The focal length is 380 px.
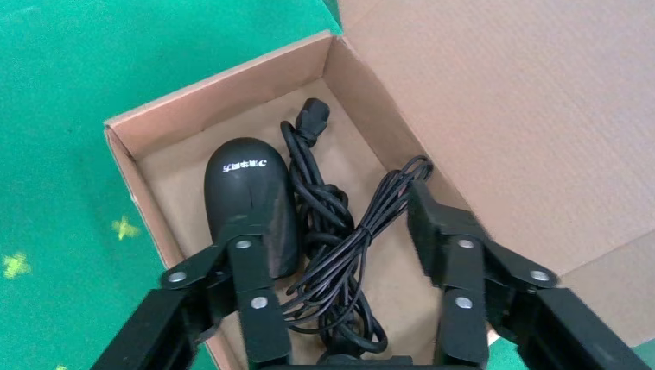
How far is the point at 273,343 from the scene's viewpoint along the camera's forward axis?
79 millimetres

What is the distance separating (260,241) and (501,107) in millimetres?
193

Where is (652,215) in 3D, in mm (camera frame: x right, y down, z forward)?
(178, 17, 205)

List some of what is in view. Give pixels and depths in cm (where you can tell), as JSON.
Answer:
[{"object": "data cable", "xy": [320, 210]}, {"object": "mouse", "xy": [248, 198], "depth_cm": 26.0}, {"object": "box wall", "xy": [216, 87], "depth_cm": 27.0}]

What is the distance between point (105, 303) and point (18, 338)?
0.167ft

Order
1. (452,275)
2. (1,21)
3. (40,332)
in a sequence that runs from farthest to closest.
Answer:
(1,21) > (40,332) > (452,275)

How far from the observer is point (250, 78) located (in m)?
0.287

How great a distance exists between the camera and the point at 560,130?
22.4 cm

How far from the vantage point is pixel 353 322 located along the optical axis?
259 millimetres

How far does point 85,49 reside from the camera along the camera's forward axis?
1.041ft

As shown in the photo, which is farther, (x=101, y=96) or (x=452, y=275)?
(x=101, y=96)

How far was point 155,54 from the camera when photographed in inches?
12.96

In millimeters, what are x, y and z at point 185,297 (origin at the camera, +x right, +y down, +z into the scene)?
(-36, 29, 95)

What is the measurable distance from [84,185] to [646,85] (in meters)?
0.360

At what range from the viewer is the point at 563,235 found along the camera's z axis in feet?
0.755

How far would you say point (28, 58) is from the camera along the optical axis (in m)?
0.304

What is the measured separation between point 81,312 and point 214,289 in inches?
7.77

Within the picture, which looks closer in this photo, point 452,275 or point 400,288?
point 452,275
